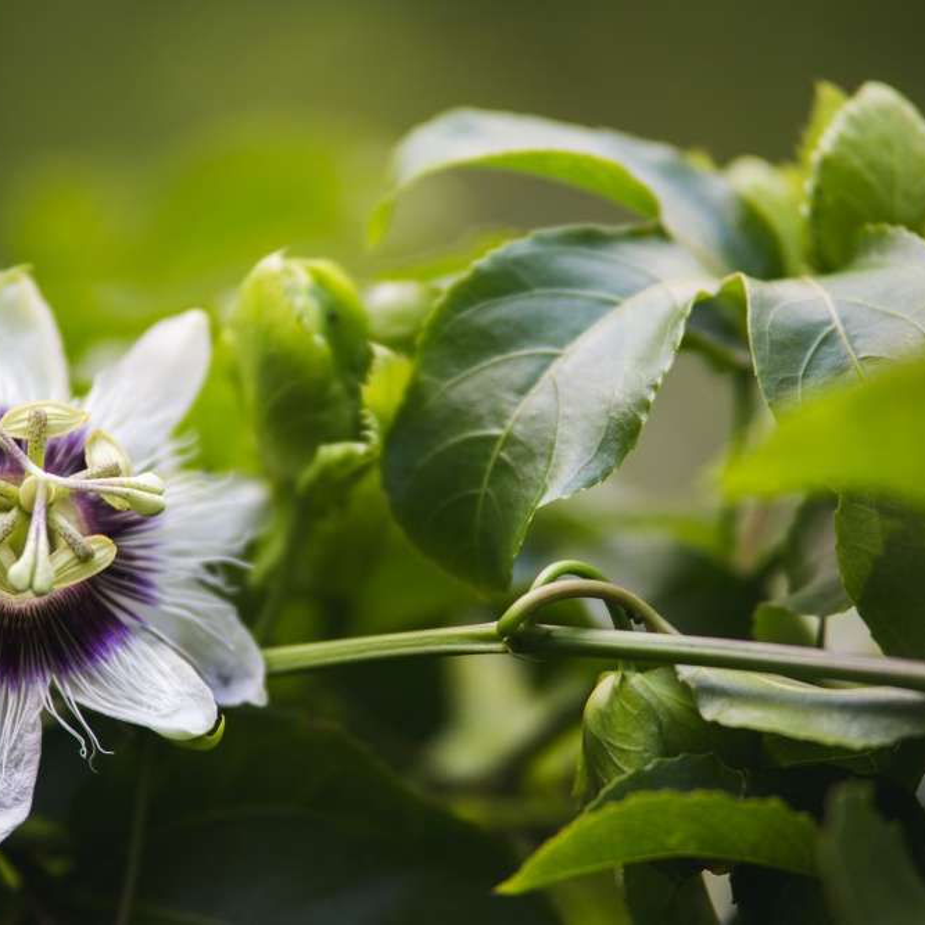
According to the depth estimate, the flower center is 25.3 cm from the camera.
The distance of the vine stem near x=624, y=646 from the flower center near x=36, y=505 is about 7.5 cm.
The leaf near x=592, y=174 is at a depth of 28.7 cm.
